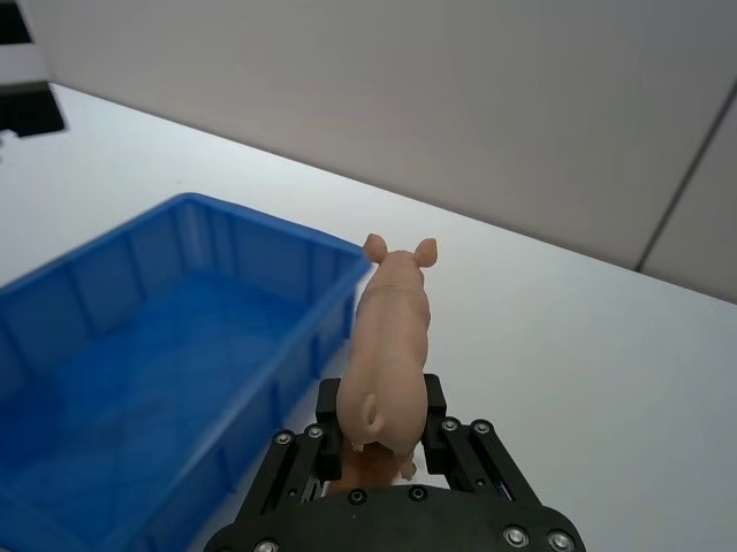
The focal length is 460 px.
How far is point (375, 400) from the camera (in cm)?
14.9
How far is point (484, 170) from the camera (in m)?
0.504
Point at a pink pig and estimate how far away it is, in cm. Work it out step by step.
Location: (387, 334)
Edge pixels: (350, 346), (426, 353)
Span in the image = √((426 − 350)² + (353 − 346)²) = 76 px
True span ≈ 2.7 cm
Distance from the camera = focal length × true span / span in the image = 460 × 2.7 / 76 = 16.3 cm
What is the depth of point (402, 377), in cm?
15.2
